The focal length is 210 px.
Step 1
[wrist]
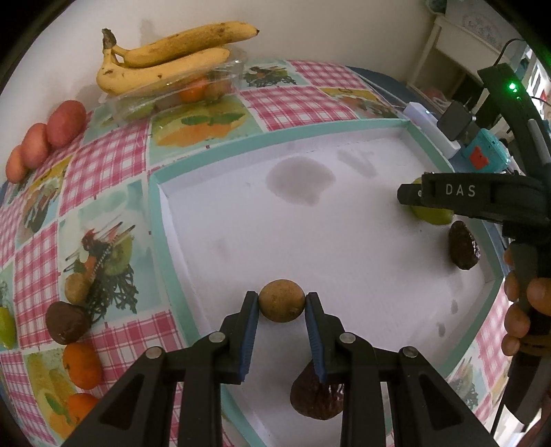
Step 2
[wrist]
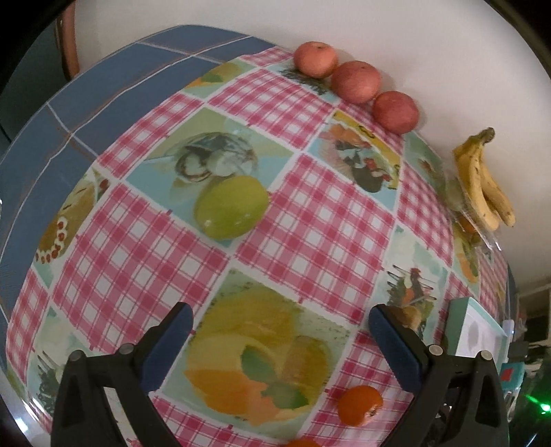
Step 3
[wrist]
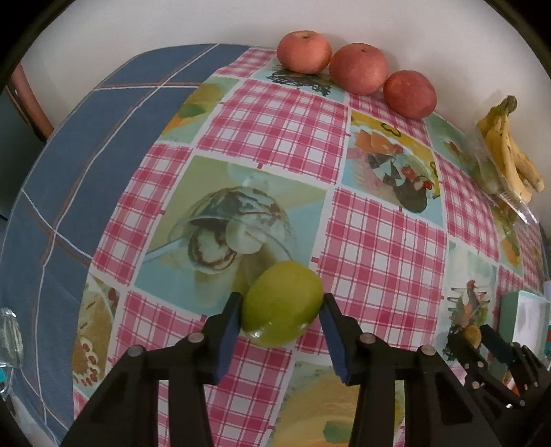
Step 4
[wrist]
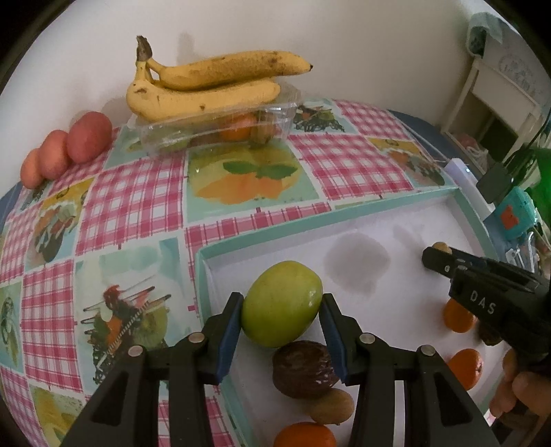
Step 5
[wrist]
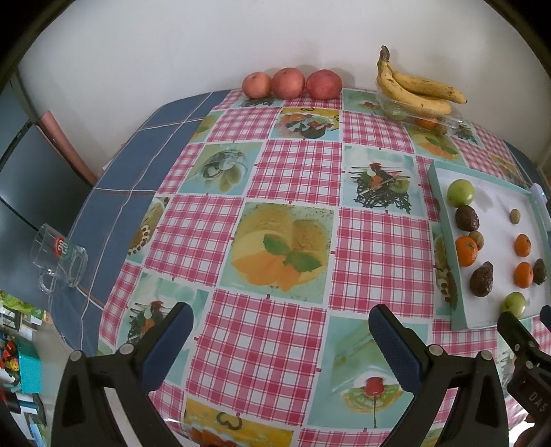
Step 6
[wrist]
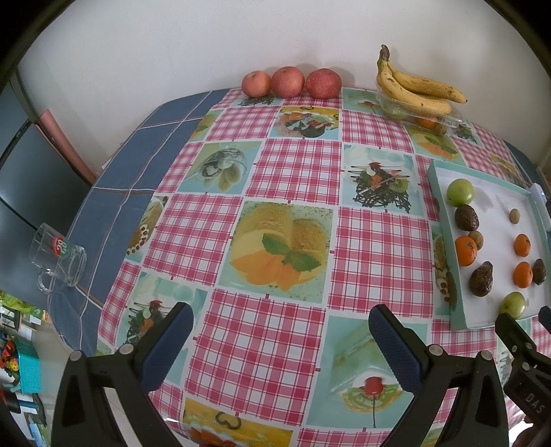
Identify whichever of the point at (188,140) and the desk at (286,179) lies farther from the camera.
the point at (188,140)
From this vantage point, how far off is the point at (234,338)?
18.6cm
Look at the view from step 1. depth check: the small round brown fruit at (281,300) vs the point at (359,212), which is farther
the point at (359,212)
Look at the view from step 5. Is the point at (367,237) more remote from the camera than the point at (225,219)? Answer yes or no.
no
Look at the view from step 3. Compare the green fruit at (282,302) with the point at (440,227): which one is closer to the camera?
the green fruit at (282,302)
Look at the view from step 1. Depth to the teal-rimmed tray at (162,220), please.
12.0cm
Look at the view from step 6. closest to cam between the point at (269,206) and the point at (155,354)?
the point at (155,354)
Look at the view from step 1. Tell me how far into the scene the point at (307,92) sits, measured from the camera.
23.9cm
